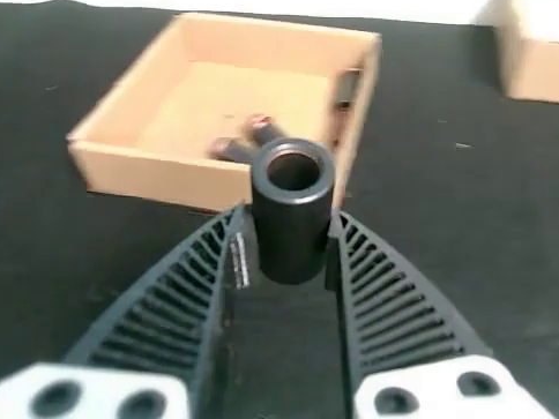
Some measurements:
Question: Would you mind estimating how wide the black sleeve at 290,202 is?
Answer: ~1.8 cm

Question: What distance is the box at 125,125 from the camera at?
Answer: ~34.2 cm

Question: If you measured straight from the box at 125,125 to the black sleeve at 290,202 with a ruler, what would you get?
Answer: ~26.6 cm

